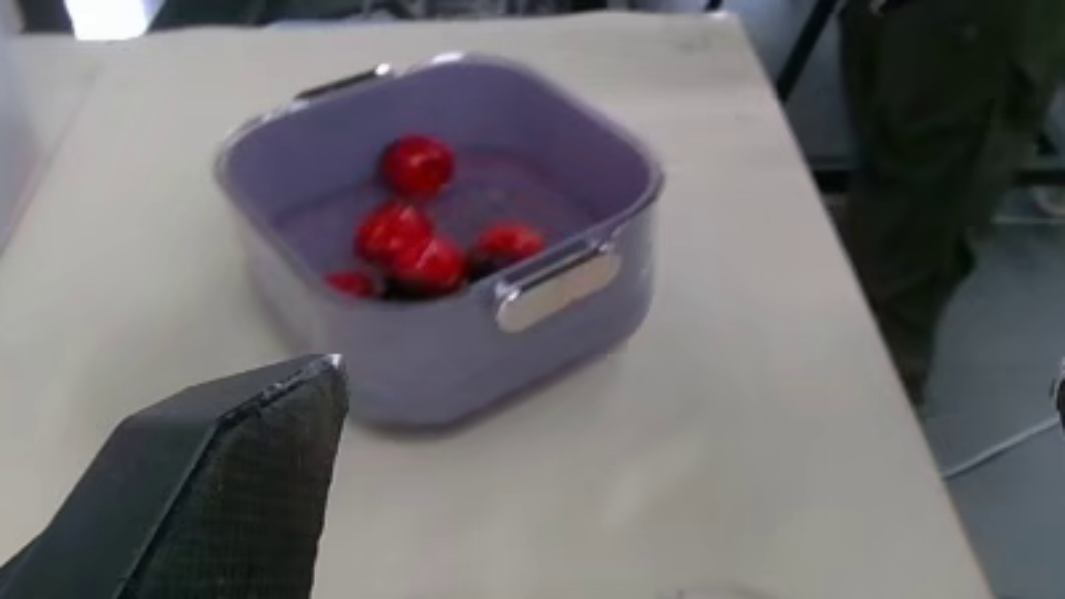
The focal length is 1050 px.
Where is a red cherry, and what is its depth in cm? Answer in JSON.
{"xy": [414, 163], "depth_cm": 46.6}
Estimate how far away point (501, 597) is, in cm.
34.8
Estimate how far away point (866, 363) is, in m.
0.444
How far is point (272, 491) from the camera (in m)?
0.081
